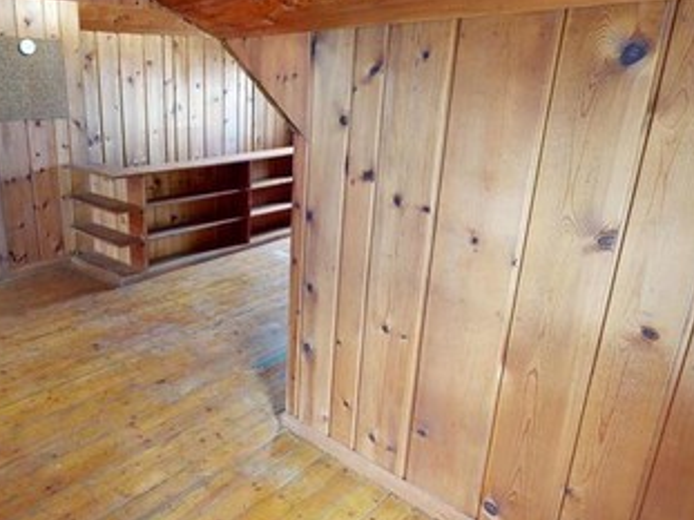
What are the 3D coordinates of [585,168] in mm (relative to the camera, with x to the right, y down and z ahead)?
(526, -216, 1416)

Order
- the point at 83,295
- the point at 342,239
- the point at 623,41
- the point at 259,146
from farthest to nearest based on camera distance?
the point at 259,146, the point at 83,295, the point at 342,239, the point at 623,41

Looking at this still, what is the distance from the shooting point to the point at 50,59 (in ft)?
11.0

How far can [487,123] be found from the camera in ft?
4.94

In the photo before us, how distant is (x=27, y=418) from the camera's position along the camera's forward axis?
2.03 metres

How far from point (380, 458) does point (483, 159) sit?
42.9 inches

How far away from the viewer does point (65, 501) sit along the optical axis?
1665 millimetres

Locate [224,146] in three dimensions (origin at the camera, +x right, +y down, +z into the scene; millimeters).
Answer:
(-1256, -1128, 5147)

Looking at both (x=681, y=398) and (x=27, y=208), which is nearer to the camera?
(x=681, y=398)

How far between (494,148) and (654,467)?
2.81 feet

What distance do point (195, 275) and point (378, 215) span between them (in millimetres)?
2361

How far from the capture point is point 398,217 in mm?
1715

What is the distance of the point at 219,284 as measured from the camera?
365cm

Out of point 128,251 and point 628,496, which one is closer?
point 628,496

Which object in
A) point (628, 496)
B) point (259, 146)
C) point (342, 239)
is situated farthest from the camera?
point (259, 146)

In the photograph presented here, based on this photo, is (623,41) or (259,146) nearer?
(623,41)

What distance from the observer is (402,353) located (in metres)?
1.82

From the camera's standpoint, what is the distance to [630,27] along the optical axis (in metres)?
1.30

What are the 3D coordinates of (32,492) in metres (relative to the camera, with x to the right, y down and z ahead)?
(-1.10, 0.81, 1.67)

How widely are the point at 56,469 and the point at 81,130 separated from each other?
2790mm

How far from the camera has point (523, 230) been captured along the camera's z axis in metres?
1.53

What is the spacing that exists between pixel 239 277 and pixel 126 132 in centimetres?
160

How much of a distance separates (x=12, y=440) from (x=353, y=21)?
1958 mm
